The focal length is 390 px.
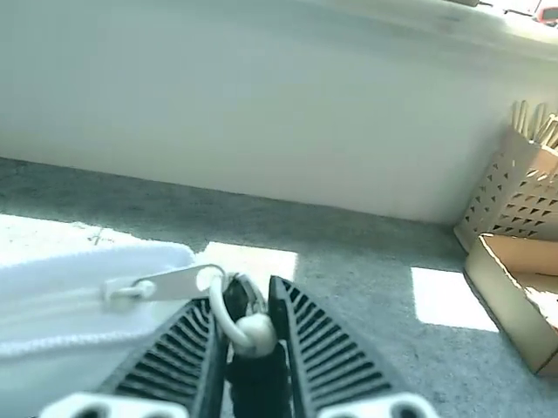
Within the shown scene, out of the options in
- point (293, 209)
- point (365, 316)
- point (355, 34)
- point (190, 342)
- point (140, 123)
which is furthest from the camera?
point (293, 209)

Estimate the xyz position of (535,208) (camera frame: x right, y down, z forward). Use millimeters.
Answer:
(308, -1, 493)

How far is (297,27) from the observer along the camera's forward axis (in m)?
0.41

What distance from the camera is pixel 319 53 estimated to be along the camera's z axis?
1.403ft

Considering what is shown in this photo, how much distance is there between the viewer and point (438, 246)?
0.51 m

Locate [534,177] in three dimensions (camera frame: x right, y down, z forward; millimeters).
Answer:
(292, -38, 468)

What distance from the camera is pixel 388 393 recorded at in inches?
3.09

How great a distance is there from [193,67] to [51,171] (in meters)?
0.22

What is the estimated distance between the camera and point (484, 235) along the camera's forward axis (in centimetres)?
46.9

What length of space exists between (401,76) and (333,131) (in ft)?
0.32

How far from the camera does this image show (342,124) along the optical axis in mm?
475

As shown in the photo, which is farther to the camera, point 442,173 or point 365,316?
point 442,173

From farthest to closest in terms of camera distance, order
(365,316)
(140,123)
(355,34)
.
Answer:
(140,123) > (355,34) > (365,316)

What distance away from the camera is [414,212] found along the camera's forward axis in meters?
0.55

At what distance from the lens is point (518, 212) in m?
0.49

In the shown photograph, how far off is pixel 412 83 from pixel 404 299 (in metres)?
0.24

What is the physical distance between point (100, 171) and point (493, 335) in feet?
1.58

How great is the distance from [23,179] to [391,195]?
45.2 centimetres

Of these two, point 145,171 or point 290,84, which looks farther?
point 145,171

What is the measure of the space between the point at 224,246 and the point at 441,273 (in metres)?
0.25

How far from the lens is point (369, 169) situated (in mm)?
510

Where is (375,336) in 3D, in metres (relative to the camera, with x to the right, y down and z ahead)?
(0.078, 0.116, 0.358)

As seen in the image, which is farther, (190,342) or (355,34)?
(355,34)
